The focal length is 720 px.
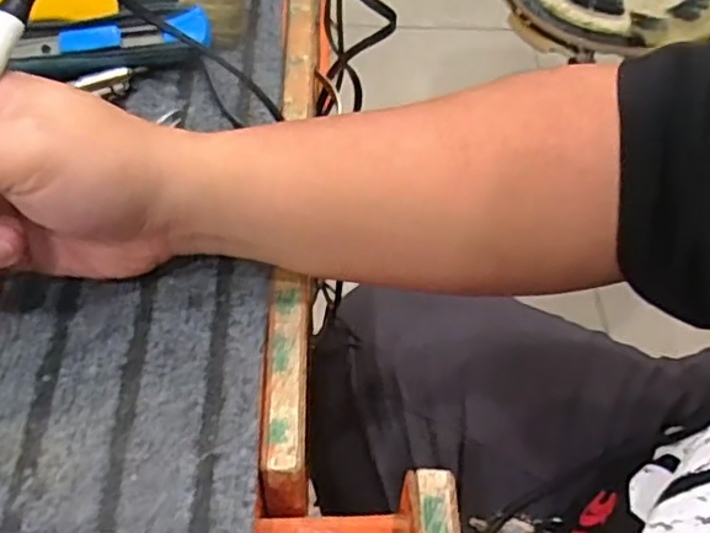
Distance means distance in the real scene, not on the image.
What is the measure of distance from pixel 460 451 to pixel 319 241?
8.68 inches

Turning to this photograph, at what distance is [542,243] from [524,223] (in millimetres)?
15

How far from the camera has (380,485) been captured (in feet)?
1.67

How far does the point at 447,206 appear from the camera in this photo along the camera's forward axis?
32.3 centimetres

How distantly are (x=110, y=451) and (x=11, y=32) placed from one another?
0.574 feet

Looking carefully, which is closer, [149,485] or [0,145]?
[0,145]

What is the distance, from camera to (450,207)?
0.32m

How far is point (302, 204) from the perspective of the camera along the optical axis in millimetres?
316

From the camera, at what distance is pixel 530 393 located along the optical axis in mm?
497

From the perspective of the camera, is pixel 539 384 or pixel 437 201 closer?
pixel 437 201

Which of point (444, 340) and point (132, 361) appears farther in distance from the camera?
point (444, 340)

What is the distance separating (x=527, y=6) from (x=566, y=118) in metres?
0.76

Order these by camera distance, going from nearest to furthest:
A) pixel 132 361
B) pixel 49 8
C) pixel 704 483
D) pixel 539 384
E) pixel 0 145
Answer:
pixel 0 145, pixel 704 483, pixel 132 361, pixel 49 8, pixel 539 384

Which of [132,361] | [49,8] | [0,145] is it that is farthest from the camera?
[49,8]

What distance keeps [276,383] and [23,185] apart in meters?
0.13

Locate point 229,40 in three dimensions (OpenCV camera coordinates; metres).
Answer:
(-0.077, -0.139, 0.434)

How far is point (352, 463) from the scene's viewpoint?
52.3 centimetres

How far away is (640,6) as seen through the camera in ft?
3.27

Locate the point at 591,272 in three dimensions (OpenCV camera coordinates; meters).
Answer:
(0.117, 0.002, 0.360)

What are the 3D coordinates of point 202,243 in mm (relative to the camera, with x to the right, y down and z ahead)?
(-68, -11, 324)

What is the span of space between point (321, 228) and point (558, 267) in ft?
0.38

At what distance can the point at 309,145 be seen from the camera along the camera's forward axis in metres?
0.31

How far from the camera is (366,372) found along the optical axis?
535mm
